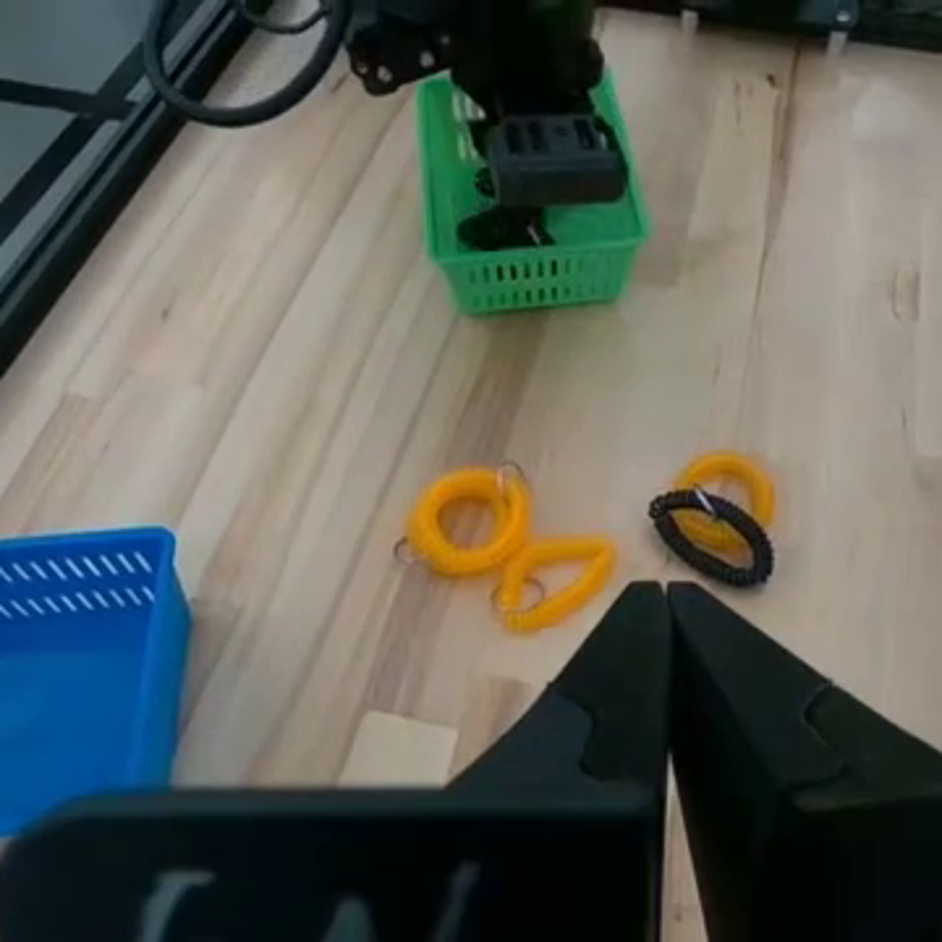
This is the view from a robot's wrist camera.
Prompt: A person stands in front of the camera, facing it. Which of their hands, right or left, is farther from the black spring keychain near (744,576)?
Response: right

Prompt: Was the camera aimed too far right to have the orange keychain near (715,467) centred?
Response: no

